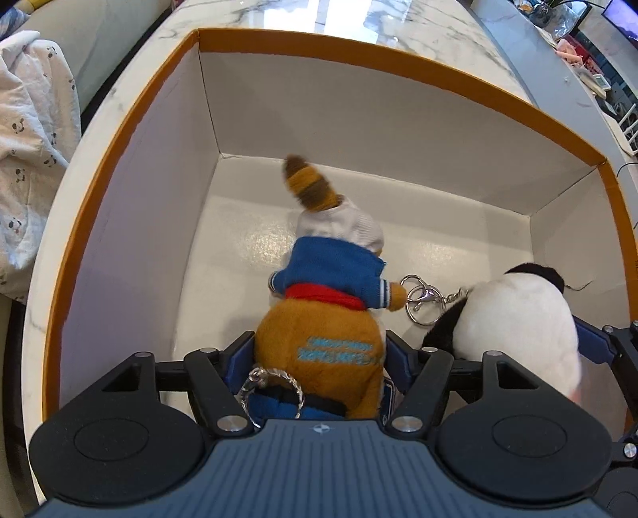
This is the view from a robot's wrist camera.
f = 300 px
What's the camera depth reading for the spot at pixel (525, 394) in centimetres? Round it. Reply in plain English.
The photo places the spot at pixel (525, 394) at a depth of 6 cm.

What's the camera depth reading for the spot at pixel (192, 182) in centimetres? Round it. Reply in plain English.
The photo places the spot at pixel (192, 182) at a depth of 17 cm.

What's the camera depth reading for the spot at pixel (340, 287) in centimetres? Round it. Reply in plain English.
The photo places the spot at pixel (340, 287) at a depth of 12 cm.

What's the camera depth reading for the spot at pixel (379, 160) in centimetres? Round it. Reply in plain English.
The photo places the spot at pixel (379, 160) at a depth of 20 cm.

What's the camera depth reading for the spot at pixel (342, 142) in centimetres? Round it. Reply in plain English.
The photo places the spot at pixel (342, 142) at a depth of 19 cm.

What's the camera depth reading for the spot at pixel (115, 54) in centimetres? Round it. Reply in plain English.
The photo places the spot at pixel (115, 54) at a depth of 56 cm.

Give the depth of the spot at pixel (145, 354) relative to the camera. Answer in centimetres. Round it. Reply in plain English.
The estimated depth of the spot at pixel (145, 354) from the camera is 9 cm.

